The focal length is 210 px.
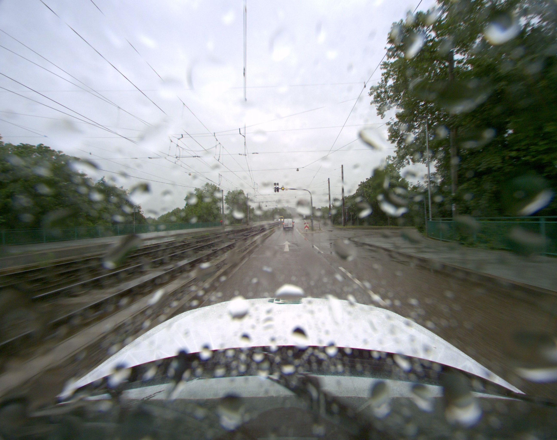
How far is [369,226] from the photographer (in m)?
38.3

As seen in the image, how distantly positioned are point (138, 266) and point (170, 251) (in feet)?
10.2

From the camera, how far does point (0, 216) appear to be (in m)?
14.2

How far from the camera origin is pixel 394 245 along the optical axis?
10766mm

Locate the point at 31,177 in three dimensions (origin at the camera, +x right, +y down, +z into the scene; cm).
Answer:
(-1929, -310, 1599)

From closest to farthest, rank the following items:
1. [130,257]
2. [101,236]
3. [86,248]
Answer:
[130,257]
[86,248]
[101,236]

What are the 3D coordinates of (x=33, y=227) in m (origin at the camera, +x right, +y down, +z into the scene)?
(-23.81, 0.79, 19.93)

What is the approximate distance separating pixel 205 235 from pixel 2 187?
1550cm

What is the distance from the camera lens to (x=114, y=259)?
9.33 metres

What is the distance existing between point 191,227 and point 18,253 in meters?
31.4

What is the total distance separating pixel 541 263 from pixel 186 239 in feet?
66.1

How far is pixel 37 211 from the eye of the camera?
16.7 meters

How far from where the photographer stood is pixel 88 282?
6086mm

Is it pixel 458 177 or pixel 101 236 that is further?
pixel 101 236

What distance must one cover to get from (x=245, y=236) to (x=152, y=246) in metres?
8.90

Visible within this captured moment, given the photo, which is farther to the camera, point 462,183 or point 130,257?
point 462,183

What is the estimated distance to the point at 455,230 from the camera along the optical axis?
10656mm

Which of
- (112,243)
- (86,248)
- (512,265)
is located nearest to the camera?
(512,265)

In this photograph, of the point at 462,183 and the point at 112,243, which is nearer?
the point at 462,183

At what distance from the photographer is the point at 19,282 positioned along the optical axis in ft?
19.5

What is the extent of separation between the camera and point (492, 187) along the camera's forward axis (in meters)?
9.49

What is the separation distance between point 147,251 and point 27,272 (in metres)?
5.24

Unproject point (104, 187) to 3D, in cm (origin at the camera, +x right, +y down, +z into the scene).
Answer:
(-4291, -741, 5014)
